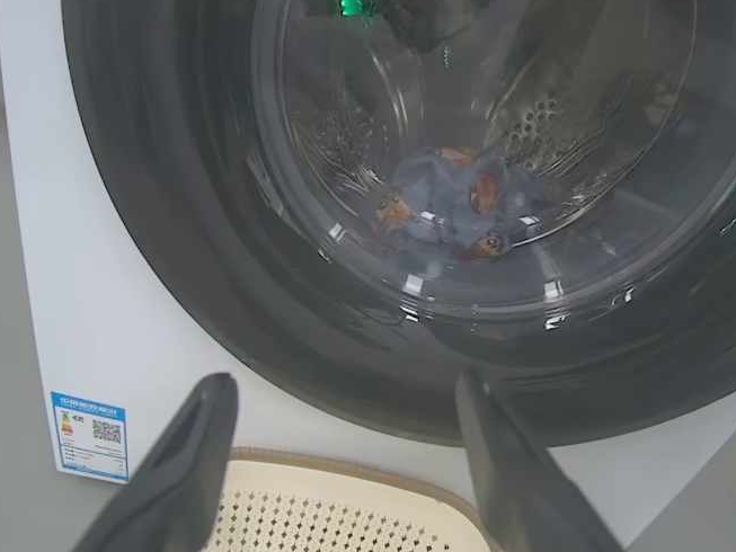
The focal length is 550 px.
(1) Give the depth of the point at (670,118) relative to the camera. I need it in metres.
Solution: 0.329 metres.
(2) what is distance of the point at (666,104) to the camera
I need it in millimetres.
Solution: About 327 millimetres from the camera.
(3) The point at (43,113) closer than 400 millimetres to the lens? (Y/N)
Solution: Y
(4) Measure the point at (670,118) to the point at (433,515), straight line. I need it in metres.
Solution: Best guess: 0.308 metres.
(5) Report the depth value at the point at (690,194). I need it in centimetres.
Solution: Maybe 32.7 centimetres.
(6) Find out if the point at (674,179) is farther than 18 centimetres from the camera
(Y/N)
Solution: Y
